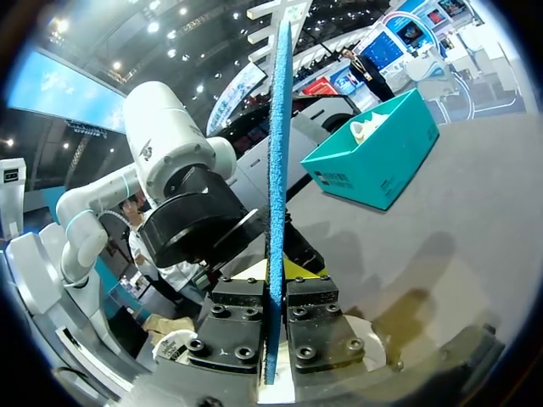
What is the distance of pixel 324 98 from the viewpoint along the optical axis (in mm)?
2530

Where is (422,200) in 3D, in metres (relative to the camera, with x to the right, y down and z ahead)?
(0.264, 0.009, 0.243)

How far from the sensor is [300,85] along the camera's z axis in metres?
5.605

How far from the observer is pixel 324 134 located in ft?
2.301

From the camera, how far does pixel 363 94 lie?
473.0 centimetres

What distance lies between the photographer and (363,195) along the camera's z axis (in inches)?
14.16

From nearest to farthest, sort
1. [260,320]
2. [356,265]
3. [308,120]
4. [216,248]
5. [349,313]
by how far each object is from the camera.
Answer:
[260,320] < [216,248] < [349,313] < [356,265] < [308,120]

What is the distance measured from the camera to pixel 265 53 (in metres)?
4.981

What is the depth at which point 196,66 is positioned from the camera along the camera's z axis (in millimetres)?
4214

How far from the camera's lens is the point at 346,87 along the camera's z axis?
5108 millimetres

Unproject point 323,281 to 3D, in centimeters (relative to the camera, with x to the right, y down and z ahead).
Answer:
(2.4, 4.3, 8.1)

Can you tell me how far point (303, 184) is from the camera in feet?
8.983

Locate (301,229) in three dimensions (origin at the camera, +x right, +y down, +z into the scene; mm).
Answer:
(81, 105, 548)

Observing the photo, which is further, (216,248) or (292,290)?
(216,248)

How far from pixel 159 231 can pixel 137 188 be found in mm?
556

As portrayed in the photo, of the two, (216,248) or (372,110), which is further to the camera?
(372,110)

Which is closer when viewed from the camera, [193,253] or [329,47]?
[193,253]

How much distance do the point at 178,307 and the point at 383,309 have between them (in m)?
3.847

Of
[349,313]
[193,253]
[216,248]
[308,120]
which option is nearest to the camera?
[193,253]

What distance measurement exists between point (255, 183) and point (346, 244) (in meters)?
2.317

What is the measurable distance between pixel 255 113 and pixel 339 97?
4.685 feet

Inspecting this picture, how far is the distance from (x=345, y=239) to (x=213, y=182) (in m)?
0.291

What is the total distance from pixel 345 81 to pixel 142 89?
267.39 inches
